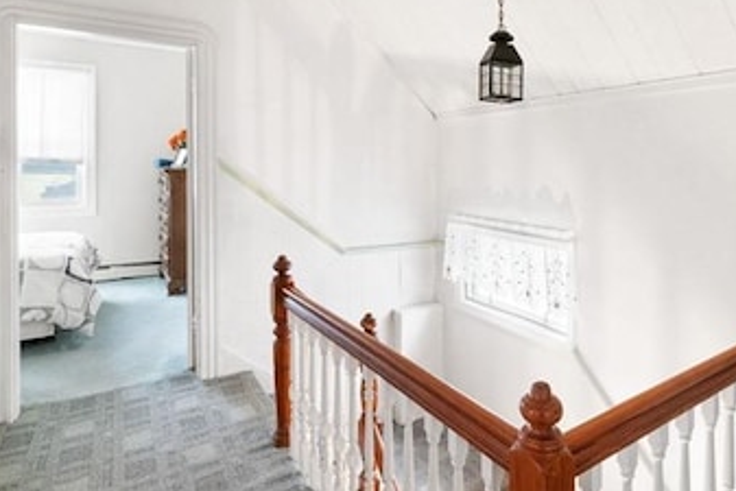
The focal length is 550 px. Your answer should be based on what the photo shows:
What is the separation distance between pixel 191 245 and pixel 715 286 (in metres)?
2.80

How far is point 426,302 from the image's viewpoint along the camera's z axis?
14.0ft

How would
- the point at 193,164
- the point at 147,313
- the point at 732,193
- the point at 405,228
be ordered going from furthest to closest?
1. the point at 147,313
2. the point at 405,228
3. the point at 193,164
4. the point at 732,193

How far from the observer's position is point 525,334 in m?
3.41

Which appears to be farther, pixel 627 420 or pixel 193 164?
pixel 193 164

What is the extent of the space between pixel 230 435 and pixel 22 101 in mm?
5091

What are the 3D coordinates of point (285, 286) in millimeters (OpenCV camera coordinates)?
(-342, 174, 2627)

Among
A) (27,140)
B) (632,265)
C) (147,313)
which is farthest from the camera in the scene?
(27,140)

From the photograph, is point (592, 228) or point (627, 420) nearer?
point (627, 420)

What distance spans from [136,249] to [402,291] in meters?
3.88

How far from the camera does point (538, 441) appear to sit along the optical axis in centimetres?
112

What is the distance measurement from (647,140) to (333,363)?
1768 millimetres

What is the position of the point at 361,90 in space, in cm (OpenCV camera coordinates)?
(-1, -108, 377)

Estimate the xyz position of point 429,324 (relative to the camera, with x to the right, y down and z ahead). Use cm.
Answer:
(50, 58, 418)

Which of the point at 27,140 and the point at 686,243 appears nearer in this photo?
the point at 686,243

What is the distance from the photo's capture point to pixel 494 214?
360cm

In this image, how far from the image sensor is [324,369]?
7.25ft

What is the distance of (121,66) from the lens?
6.54 m

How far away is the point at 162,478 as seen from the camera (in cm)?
252

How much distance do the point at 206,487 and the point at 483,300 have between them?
206cm

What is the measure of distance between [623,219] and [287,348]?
5.77 ft

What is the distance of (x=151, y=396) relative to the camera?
130 inches

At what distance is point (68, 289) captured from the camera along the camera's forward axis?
429 cm
